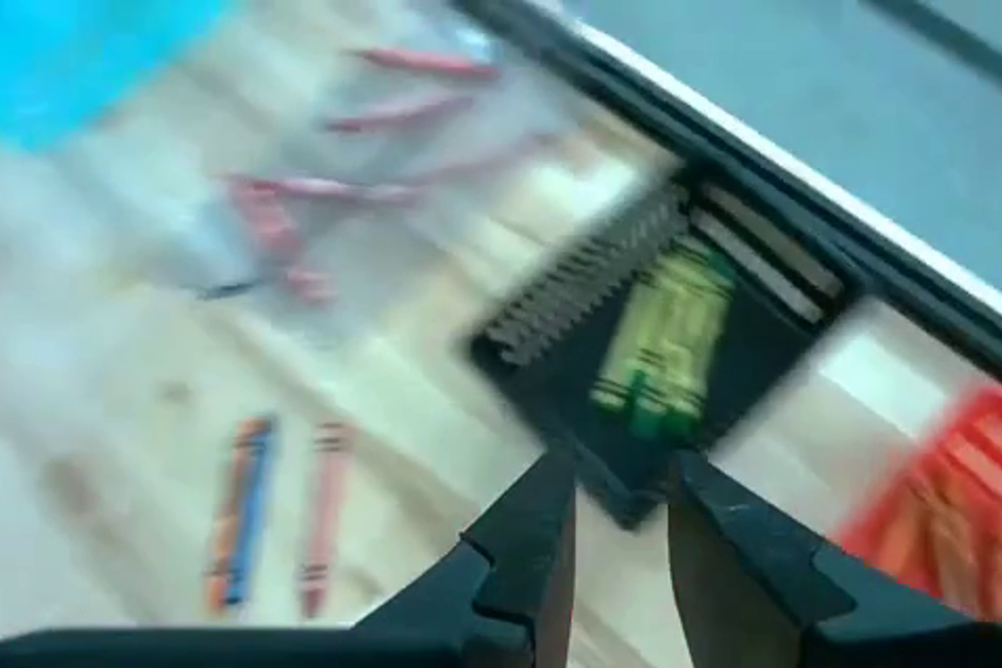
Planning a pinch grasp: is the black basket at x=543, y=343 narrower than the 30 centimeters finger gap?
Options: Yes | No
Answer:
Yes
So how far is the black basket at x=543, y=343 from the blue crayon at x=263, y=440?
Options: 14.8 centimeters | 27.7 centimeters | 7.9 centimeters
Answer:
14.8 centimeters
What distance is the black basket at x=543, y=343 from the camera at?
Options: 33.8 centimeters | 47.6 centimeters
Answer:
33.8 centimeters
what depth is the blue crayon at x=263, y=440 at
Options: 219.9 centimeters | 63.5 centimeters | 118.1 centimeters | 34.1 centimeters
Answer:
34.1 centimeters
